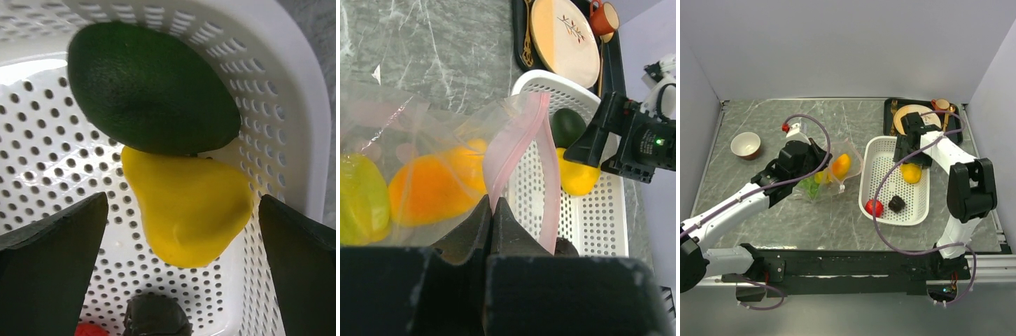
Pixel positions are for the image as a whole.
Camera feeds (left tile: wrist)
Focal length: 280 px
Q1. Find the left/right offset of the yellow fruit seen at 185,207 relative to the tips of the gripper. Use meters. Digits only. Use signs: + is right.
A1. 0.003

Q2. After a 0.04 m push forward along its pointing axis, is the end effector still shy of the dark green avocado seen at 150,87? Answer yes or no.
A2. no

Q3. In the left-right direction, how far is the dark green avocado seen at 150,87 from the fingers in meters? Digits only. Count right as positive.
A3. -0.012

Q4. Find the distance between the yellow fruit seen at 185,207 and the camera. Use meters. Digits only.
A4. 0.140

